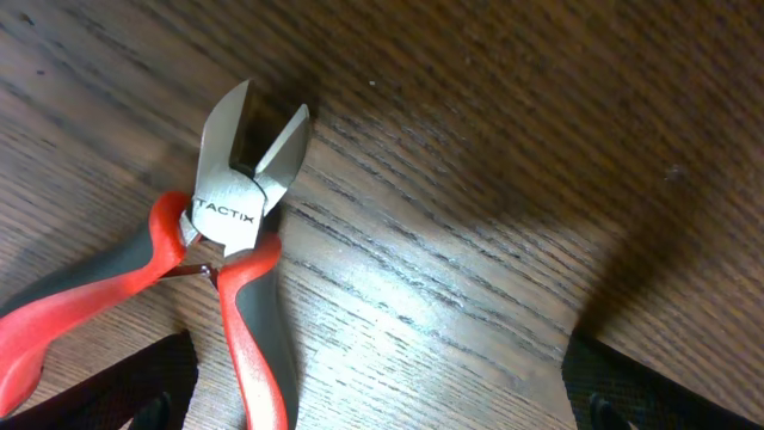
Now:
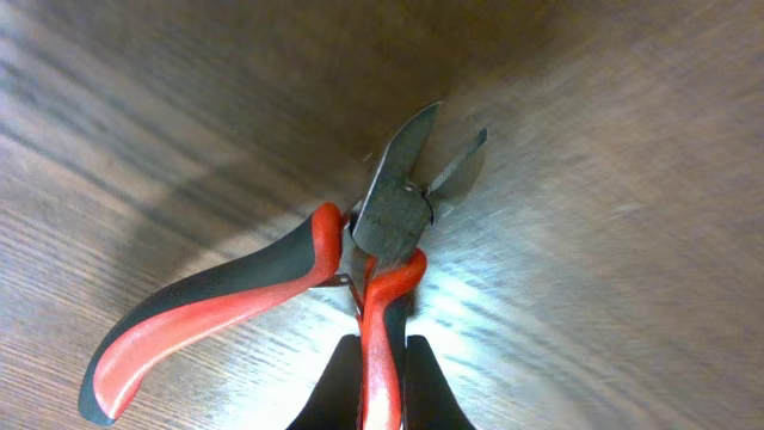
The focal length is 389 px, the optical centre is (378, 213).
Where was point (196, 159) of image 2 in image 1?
[154, 75]
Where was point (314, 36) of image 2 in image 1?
out of view
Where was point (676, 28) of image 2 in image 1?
out of view
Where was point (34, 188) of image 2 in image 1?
out of view
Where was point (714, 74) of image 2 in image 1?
out of view
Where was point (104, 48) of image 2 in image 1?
out of view
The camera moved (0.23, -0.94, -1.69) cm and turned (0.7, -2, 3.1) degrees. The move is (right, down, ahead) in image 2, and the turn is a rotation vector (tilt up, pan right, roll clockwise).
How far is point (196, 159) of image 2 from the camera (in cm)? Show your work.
In image 1: (154, 75)
Lens distortion: small
Without the rotation = (154, 75) rotated by (-0.7, 2, -3.1) degrees = (166, 95)
Disparity in y = 95 − 159 = -64 px
Pixels from centre = 95 − 213 = -118 px
Depth = (focal length × move down − pixels from centre × move ahead) ÷ disparity = (389 × (-0.94) − (-118) × (-1.69)) ÷ (-64) = (-365.66 − 199.42) ÷ (-64) = -565.08 ÷ (-64) = 8.8 cm
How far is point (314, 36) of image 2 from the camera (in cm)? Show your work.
In image 1: out of view, so can't triangulate
Estimated depth ≈ 7.6 cm
